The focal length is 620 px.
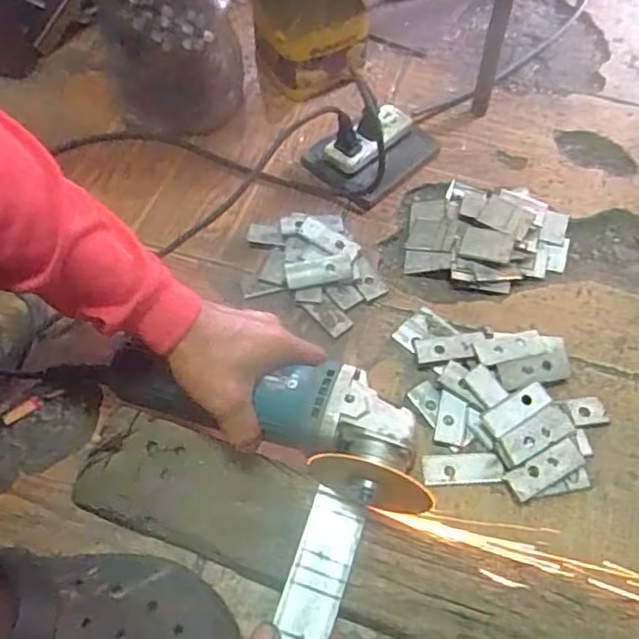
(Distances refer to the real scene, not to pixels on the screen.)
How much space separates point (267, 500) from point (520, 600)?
7.51 inches

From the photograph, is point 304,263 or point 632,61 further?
point 632,61

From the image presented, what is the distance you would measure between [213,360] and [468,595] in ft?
0.794

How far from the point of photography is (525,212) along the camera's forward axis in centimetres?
64.9

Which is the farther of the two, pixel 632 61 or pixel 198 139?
pixel 632 61

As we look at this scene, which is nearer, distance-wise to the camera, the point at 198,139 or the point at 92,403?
the point at 92,403

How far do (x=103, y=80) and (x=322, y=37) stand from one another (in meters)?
0.289

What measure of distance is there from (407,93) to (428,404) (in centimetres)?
42.8

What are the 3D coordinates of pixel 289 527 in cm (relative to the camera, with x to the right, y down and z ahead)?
(-2.2, 15.1, 45.7)

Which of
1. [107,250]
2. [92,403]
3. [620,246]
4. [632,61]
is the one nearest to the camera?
[107,250]

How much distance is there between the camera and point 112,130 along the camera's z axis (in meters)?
0.742

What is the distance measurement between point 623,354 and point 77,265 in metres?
0.487

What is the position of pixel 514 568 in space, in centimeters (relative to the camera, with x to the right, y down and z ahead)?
(13.8, 17.6, 44.2)

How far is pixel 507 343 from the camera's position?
57.0 centimetres

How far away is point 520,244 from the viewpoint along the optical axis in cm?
63.2

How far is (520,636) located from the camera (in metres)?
0.428

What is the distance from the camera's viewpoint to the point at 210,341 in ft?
1.407

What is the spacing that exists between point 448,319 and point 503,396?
0.098 metres

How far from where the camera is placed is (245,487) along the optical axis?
0.471 meters

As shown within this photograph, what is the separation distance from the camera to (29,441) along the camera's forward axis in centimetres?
54.8

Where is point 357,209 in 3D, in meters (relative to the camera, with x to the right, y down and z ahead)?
(0.041, -0.120, 0.670)

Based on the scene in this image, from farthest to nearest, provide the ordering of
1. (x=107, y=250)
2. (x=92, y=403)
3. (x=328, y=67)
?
1. (x=328, y=67)
2. (x=92, y=403)
3. (x=107, y=250)

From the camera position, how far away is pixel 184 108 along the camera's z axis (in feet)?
2.460
